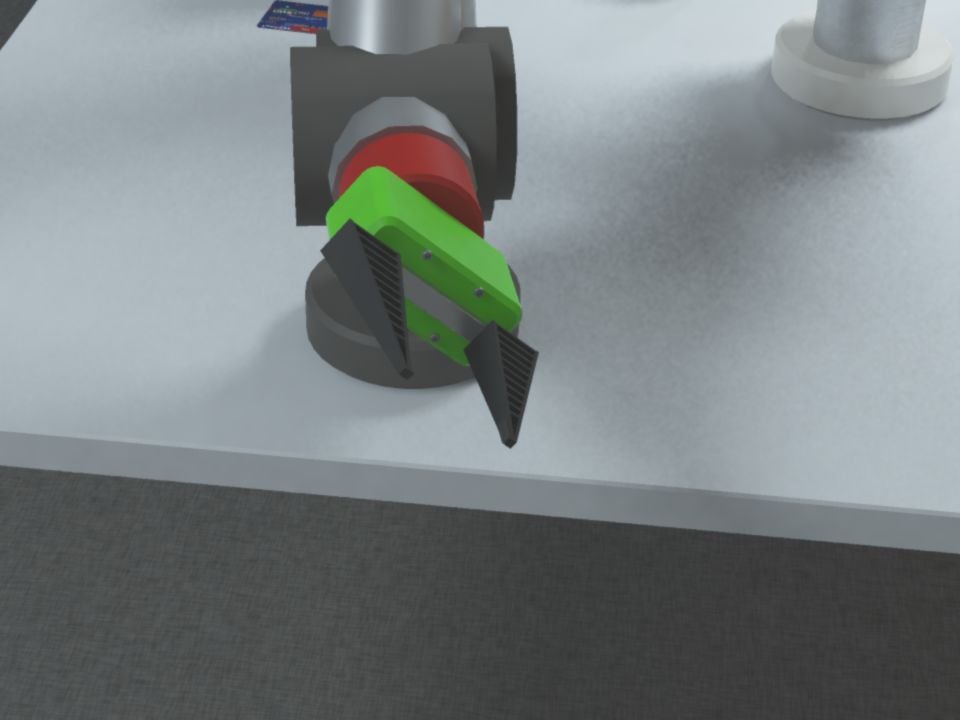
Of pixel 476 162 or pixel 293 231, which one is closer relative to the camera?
pixel 476 162

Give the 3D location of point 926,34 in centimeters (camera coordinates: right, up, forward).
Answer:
(35.3, 25.7, 145.7)

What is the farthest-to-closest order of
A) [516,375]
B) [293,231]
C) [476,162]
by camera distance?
[293,231], [476,162], [516,375]

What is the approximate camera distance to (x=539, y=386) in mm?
1120

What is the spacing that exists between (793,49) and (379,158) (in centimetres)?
57.7

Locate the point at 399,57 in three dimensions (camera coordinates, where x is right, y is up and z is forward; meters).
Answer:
(-0.044, 0.167, 1.017)

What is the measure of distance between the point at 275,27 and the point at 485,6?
0.18 m

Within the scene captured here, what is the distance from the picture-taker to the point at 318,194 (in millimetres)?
1011

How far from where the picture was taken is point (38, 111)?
1391mm

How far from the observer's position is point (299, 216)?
1.03 meters

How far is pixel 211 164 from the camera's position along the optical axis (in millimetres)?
1332

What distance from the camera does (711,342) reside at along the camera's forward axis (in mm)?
1163

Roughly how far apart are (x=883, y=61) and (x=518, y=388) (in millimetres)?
656

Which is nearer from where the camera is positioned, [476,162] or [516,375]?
[516,375]

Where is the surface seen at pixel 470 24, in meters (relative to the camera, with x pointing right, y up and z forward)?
(-0.005, 0.194, 1.067)

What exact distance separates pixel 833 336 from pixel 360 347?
0.30m

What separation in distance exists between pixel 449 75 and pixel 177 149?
39.6 centimetres

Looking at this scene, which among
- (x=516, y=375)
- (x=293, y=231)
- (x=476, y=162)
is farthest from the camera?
(x=293, y=231)

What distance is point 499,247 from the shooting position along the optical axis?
124.9 centimetres

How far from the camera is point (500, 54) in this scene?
3.414 ft

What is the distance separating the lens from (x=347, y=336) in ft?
3.62

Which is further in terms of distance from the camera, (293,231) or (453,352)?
(293,231)

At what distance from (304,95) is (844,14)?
22.04 inches
